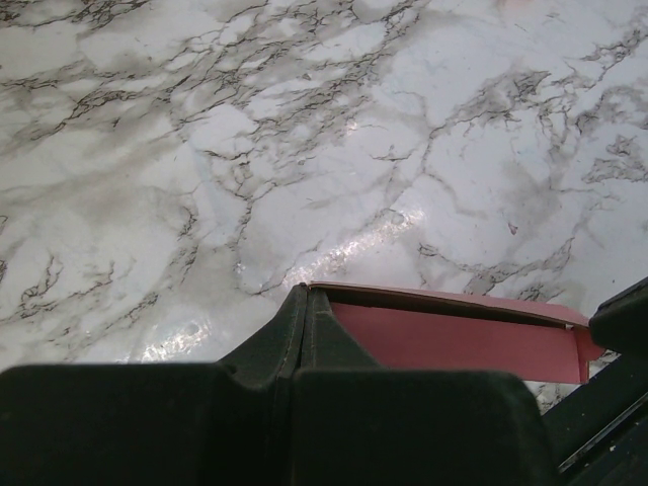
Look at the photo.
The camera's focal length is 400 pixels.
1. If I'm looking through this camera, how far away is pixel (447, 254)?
26 cm
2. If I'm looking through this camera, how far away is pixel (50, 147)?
24 cm
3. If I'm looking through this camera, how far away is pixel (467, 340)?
16 cm
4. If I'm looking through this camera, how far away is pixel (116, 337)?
21 cm
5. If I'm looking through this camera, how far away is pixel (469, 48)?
32 cm
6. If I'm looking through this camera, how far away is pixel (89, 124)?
25 cm
